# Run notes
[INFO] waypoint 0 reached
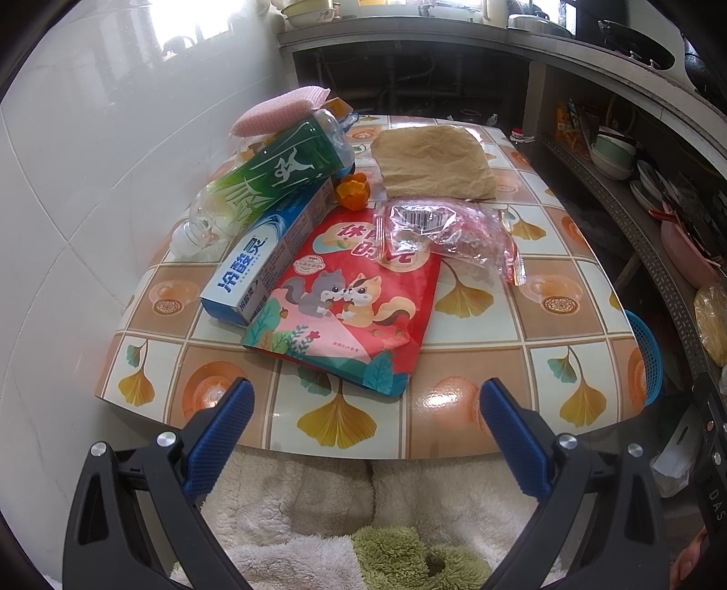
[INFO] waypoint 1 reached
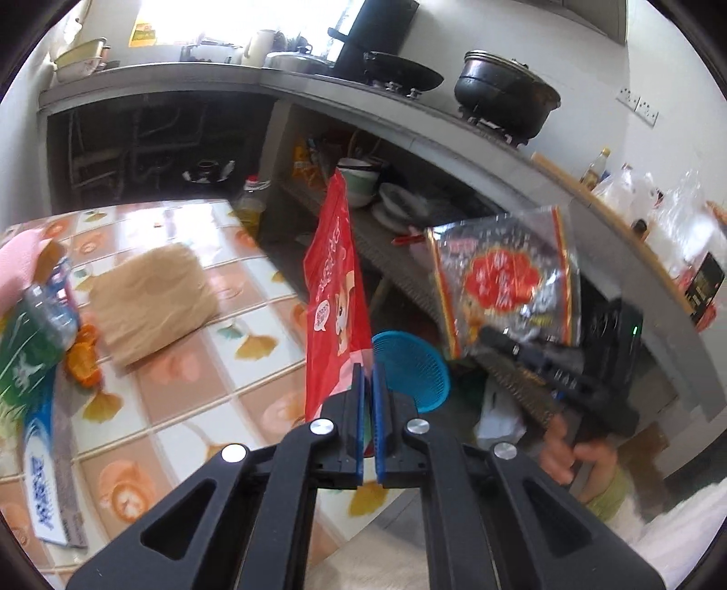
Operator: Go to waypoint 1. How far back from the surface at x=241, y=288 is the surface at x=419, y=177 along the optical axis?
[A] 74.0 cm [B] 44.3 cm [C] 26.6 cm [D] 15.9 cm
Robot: [A] 74.0 cm
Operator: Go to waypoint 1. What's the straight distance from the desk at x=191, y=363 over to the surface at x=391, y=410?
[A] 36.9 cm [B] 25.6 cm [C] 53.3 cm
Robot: [B] 25.6 cm
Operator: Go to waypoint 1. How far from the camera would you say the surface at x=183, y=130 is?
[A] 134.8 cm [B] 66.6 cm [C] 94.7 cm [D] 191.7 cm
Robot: [C] 94.7 cm
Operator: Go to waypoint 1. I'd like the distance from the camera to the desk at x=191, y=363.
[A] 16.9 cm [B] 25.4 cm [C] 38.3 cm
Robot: [B] 25.4 cm
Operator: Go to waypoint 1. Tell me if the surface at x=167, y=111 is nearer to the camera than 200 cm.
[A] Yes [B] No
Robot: [A] Yes
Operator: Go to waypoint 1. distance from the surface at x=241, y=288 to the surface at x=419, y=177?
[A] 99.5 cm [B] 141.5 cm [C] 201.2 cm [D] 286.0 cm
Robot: [A] 99.5 cm
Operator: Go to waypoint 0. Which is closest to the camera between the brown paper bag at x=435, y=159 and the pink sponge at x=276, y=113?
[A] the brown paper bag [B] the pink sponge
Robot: [B] the pink sponge
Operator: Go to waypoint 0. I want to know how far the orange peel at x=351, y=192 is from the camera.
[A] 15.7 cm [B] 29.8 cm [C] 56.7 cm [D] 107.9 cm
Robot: [B] 29.8 cm
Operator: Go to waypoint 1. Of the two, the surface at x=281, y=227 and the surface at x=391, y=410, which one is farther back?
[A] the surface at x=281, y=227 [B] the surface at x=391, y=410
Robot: [A] the surface at x=281, y=227
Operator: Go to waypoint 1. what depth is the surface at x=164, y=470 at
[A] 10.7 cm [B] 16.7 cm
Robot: [B] 16.7 cm
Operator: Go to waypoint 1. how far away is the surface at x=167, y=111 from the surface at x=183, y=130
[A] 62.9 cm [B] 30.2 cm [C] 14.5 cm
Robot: [C] 14.5 cm
